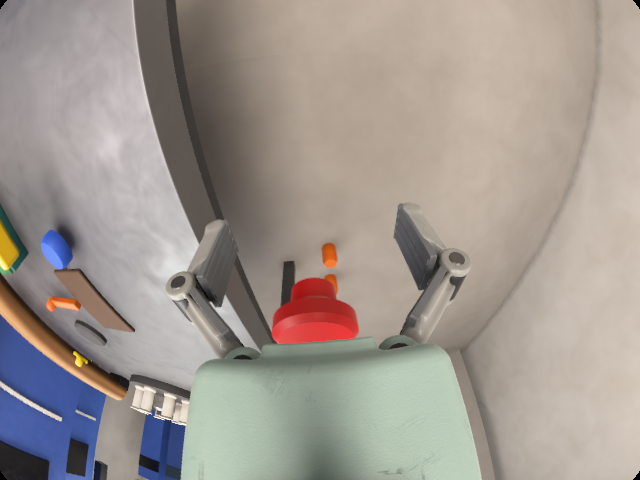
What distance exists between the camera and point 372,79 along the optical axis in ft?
2.256

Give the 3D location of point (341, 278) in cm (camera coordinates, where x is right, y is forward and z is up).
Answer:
(12.2, 133.8, -21.9)

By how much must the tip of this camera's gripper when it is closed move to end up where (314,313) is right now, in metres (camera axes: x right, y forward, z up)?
(0.000, 0.022, -0.058)

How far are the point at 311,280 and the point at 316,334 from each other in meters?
0.048

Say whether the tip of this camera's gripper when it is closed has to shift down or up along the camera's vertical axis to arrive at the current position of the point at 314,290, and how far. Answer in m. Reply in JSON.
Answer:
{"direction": "down", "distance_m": 0.049}

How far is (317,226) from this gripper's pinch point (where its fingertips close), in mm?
958

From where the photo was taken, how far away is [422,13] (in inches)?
19.90

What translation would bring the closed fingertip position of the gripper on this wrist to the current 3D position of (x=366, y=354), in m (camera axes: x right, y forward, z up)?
(0.015, -0.081, -0.037)

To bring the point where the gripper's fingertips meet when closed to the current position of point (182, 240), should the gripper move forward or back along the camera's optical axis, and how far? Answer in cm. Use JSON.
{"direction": "forward", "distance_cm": 5.9}

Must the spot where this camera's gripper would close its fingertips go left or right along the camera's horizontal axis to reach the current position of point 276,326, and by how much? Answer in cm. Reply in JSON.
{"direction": "left", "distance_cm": 2.9}

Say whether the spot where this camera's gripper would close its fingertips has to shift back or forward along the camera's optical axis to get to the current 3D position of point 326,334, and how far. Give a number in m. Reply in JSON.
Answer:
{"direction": "forward", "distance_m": 0.034}

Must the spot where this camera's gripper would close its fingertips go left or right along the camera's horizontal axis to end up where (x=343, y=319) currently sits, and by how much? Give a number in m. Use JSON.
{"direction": "right", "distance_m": 0.020}

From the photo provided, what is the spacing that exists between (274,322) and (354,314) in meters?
0.062

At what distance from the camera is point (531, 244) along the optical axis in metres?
1.289

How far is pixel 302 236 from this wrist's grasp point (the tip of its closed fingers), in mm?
993

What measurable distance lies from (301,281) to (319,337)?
0.051 m

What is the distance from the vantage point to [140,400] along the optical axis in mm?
519

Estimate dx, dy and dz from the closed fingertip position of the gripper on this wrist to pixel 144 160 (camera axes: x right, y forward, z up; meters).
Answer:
(-0.133, 0.006, 0.054)

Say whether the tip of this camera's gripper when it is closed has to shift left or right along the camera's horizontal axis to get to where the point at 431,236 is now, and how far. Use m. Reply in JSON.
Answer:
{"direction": "right", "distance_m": 0.056}

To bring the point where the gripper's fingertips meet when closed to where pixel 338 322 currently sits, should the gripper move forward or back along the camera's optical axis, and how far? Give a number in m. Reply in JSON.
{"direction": "forward", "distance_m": 0.025}
